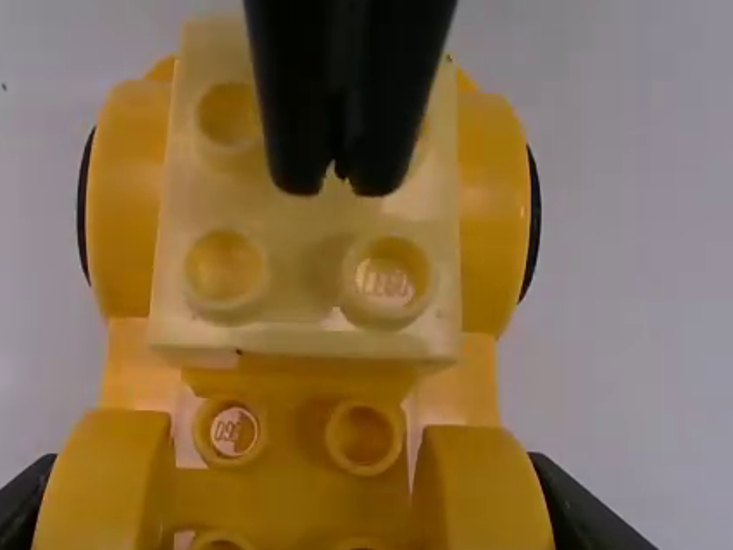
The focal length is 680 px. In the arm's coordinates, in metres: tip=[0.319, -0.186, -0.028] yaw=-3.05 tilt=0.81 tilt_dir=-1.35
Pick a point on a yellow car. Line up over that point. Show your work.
Yellow car: at (290, 506)
Spot straight below the gripper: (290, 495)
Gap right in the picture ≈ 0.004 m
Gap up in the picture ≈ -0.001 m
Picture right, in the arm's axes = (cos(yaw), sin(yaw)) = (cos(-3.05), sin(-3.05)) = (-0.996, -0.091)
Picture up, in the arm's axes = (-sin(yaw), cos(yaw)) = (0.091, -0.996)
Move = gap right × picture right + gap up × picture up = 0.004 × (-0.996, -0.091) + (-0.001) × (0.091, -0.996) = (-0.004, 0.001) m
Target = tip + move = (0.319, -0.186) + (-0.004, 0.001) = (0.315, -0.185) m
Distance to move = √((-0.004)² + 0.001²) = 0.004 m
Lined up before the move (within 0.02 m)? 0.004 < 0.02, so yes
